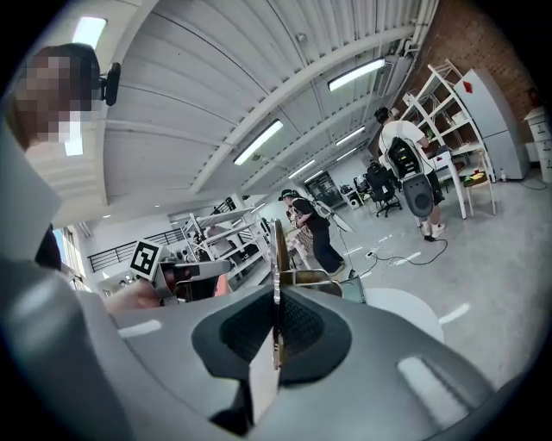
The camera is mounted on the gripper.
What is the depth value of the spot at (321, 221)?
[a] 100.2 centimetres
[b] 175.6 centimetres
[b]
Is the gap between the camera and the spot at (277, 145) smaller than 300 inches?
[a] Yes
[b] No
[a]
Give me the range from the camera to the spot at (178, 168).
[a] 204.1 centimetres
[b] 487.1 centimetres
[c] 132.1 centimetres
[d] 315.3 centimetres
[a]
